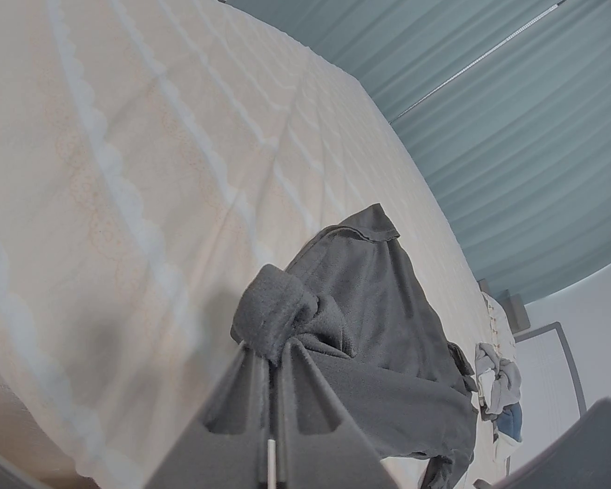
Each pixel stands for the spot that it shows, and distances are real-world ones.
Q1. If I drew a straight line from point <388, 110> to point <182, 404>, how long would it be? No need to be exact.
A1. 166 centimetres

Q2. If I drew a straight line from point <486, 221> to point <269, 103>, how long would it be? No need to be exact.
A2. 169 centimetres

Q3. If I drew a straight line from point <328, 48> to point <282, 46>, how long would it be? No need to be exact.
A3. 121 centimetres

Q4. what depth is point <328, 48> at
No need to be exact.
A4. 129 centimetres

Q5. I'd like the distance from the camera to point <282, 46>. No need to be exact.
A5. 44 centimetres

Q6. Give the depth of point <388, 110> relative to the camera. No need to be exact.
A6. 136 centimetres

